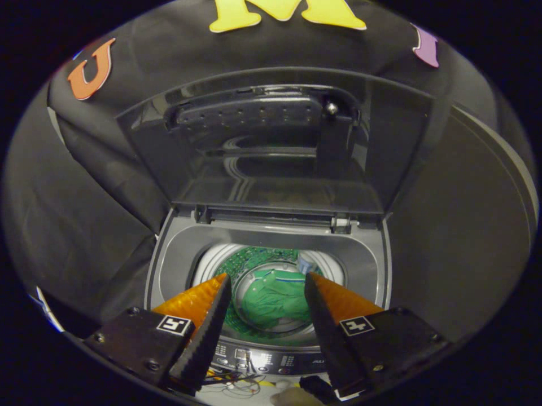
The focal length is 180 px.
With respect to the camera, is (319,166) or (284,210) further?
(284,210)

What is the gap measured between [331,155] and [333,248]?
0.490 ft

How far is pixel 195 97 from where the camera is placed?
12.6cm

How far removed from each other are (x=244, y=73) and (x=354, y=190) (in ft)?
0.57

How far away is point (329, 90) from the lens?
0.11 metres

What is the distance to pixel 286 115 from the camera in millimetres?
135

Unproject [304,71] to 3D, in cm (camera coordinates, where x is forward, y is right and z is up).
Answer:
(9.9, 2.5, 11.3)

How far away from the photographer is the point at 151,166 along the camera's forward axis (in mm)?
201

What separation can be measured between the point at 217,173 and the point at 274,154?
0.250ft

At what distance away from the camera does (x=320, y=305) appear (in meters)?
0.09

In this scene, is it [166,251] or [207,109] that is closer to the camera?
[207,109]

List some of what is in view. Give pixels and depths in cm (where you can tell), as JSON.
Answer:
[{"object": "control panel", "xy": [267, 358]}, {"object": "lid", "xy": [267, 163], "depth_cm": 18.5}, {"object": "open top-loading washing machine", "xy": [171, 254], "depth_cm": 24.0}, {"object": "drum", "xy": [213, 262], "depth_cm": 28.6}, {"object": "green garment", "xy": [275, 299]}]

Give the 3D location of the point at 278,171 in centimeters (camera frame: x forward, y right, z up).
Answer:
(19.2, 0.8, 3.9)

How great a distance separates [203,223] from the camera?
259mm

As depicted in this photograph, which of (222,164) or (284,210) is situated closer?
(222,164)

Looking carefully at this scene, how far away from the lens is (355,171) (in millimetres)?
170

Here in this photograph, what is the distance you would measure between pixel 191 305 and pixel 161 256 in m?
0.18

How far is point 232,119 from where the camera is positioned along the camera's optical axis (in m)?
0.14
